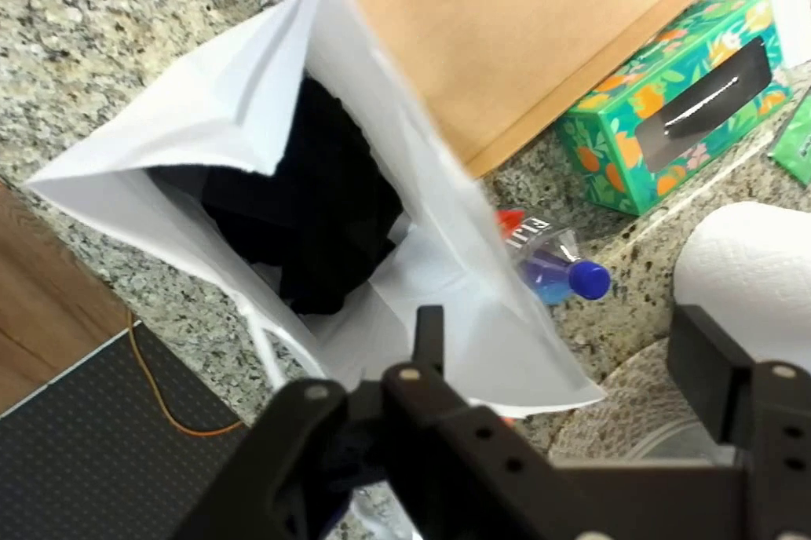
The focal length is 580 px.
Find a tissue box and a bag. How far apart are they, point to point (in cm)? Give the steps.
Tissue box: pixel (700, 85), depth ≈ 56.2 cm
Bag: pixel (215, 128), depth ≈ 18.7 cm
Difference across the image ≈ 34.6 cm
Depth difference = 56.2 - 18.7 = 37.5 cm
Total distance = sqrt(difference across the image^2 + depth difference^2) = sqrt(34.6^2 + 37.5^2) = 51.0 cm
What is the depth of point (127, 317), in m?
1.296
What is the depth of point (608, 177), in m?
0.585
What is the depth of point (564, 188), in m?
0.645
